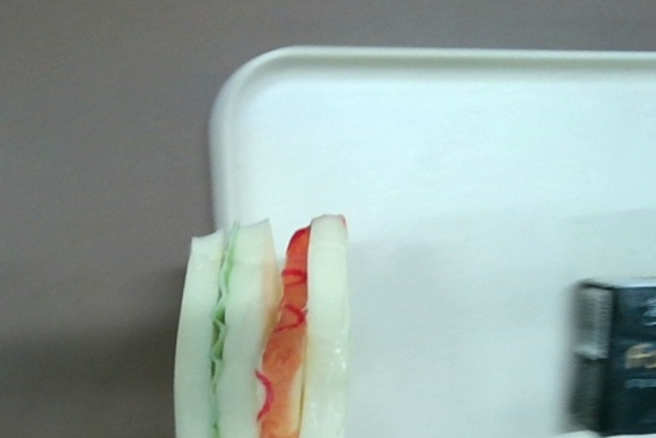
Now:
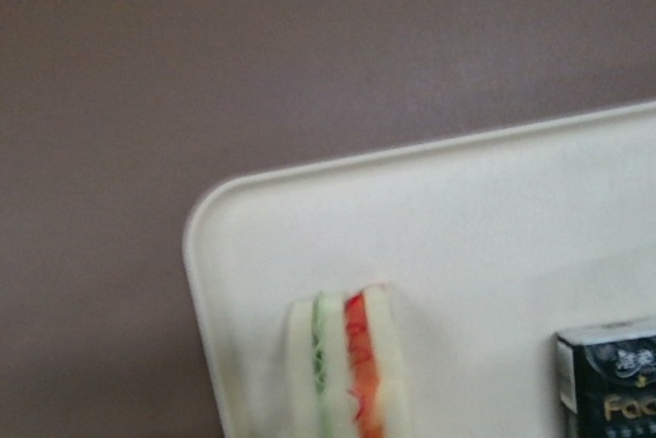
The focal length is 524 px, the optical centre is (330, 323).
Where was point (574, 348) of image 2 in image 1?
[613, 290]
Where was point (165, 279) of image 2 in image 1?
[182, 156]
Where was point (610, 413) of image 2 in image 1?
[631, 361]
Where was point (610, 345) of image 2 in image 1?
[648, 291]
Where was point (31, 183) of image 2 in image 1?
[38, 13]
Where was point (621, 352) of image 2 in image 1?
[654, 299]
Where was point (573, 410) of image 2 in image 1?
[597, 356]
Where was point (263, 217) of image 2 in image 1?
[304, 104]
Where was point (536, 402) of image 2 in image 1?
[552, 349]
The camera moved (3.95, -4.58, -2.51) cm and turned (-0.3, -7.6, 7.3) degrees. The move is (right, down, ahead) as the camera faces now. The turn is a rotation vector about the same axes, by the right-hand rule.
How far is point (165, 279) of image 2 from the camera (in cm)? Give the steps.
In image 1: (182, 156)
Lens distortion: small
Without the rotation = (182, 156) rotated by (0.3, 7.6, -7.3) degrees = (235, 173)
Parallax in y = 173 - 279 = -106 px
Pixels from centre = 173 - 323 = -150 px
Depth = (focal length · move down - pixels from centre · move ahead) / parallax = (524 · (-4.58) - (-150) · (-2.51)) / (-106) = (-2399.92 - 376.5) / (-106) = -2776.42 / (-106) = 26.2 cm
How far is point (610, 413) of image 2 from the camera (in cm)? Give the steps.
In image 1: (631, 361)
Lens distortion: small
Without the rotation = (631, 361) rotated by (0.3, 7.6, -7.3) degrees = (734, 315)
Parallax in x = 734 - 610 = 124 px
Pixels from centre = 734 - 330 = 404 px
Depth = (focal length · move right - pixels from centre · move ahead) / parallax = (524 · 3.95 - 404 · (-2.51)) / 124 = (2069.8 - (-1014.04)) / 124 = 3083.84 / 124 = 24.9 cm
